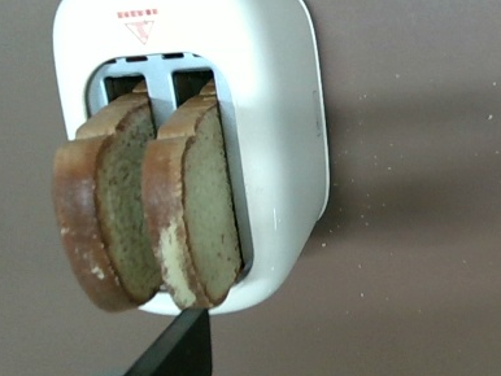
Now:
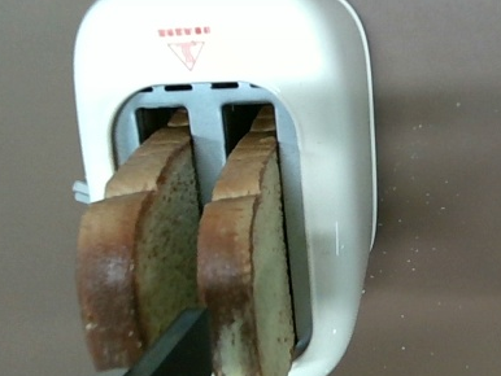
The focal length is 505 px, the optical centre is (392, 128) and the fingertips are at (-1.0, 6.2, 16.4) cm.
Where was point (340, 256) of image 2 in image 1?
[274, 193]
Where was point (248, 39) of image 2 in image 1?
[188, 18]
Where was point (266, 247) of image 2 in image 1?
[202, 178]
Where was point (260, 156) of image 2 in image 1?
[199, 109]
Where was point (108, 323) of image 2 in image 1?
[77, 228]
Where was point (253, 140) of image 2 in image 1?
[198, 99]
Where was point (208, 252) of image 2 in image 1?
[149, 173]
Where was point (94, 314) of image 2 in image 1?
[66, 221]
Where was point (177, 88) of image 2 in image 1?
[135, 59]
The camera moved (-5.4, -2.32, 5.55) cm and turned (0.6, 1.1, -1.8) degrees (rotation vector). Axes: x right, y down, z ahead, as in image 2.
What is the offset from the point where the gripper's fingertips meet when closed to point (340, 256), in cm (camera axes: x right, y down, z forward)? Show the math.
Same point in image 1: (274, 193)
Lens distortion: small
Corrected for the turn = (274, 193) rotated by (-0.6, -1.1, 1.8) degrees = (261, 195)
Parallax in x = 261 - 340 = -79 px
Pixels from centre = 261 - 392 = -131 px
Depth = (focal length × move right - pixels from centre × move ahead) / parallax = (505 × (-5.4) - (-131) × 5.55) / (-79) = (-2727 - (-727.05)) / (-79) = -1999.95 / (-79) = 25.3 cm
Right of the camera = (x - centre x) × depth / focal length = (340 - 392) × 25.3 / 505 = -2.6 cm
Down from the camera = (y - centre y) × depth / focal length = (256 - 128) × 25.3 / 505 = 6.4 cm
From the fingertips = (right, down, depth) - fingertips = (-2.6, 6.4, 25.3) - (-1.0, 6.2, 16.4) = (-1.6, 0.2, 8.9) cm
Would closing now pinch that exact spot? no
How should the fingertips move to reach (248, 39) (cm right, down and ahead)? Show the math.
Same point in image 1: (188, 18)
Lens distortion: small
Corrected for the turn = (188, 18) rotated by (-0.6, -1.1, 1.8) degrees = (181, 16)
Parallax in x = 181 - 248 = -67 px
Pixels from centre = 181 - 392 = -211 px
Depth = (focal length × move right - pixels from centre × move ahead) / parallax = (505 × (-5.4) - (-211) × 5.55) / (-67) = (-2727 - (-1171.05)) / (-67) = -1555.95 / (-67) = 23.2 cm
Right of the camera = (x - centre x) × depth / focal length = (248 - 392) × 23.2 / 505 = -6.6 cm
Down from the camera = (y - centre y) × depth / focal length = (39 - 128) × 23.2 / 505 = -4.1 cm
From the fingertips = (right, down, depth) - fingertips = (-6.6, -4.1, 23.2) - (-1.0, 6.2, 16.4) = (-5.6, -10.3, 6.8) cm
Would closing now pinch that exact spot? no
